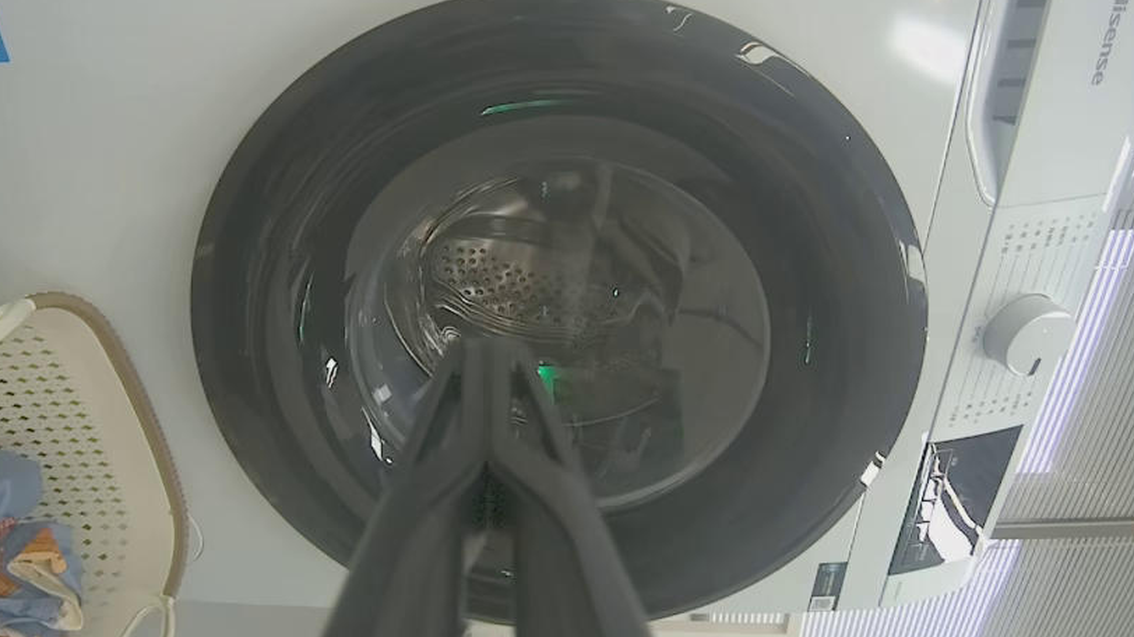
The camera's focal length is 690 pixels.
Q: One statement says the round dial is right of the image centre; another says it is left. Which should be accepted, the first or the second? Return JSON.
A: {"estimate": "the first"}
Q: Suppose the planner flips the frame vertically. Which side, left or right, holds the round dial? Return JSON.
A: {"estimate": "right"}
